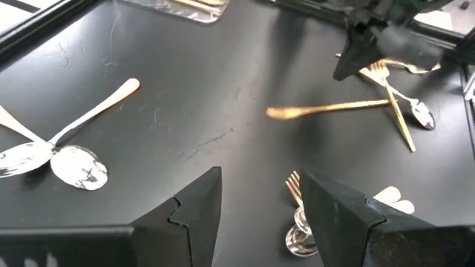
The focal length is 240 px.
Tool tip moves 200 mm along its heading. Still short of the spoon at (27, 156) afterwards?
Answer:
nope
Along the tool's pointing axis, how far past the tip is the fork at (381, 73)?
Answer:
350 mm
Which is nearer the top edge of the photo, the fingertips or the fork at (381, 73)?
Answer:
the fork at (381, 73)
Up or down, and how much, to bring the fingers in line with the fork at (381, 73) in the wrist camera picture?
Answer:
15 mm up
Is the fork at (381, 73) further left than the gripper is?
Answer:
nope
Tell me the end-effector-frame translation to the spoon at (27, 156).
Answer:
251 mm to the left, 59 mm down and 147 mm forward
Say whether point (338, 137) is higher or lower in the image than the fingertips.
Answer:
higher
